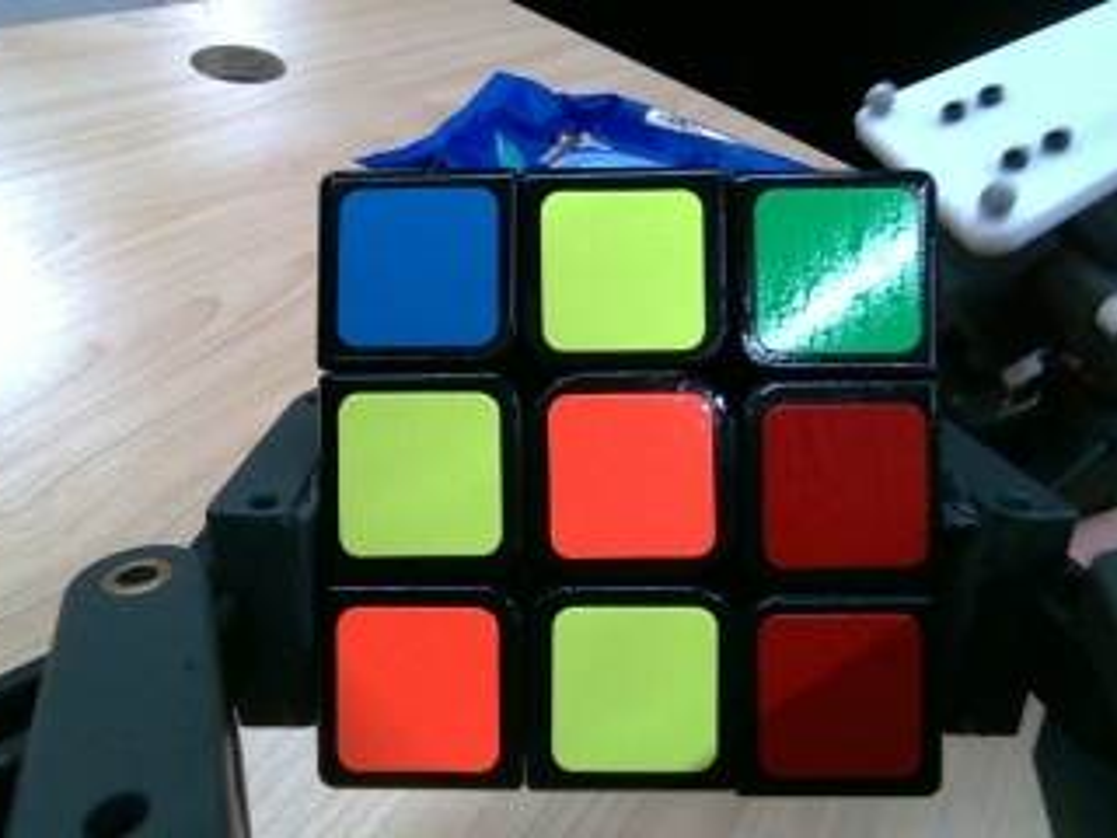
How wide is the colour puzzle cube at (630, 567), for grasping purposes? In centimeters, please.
about 6.0 centimetres
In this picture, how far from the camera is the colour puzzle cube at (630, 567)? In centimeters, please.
about 7.5 centimetres
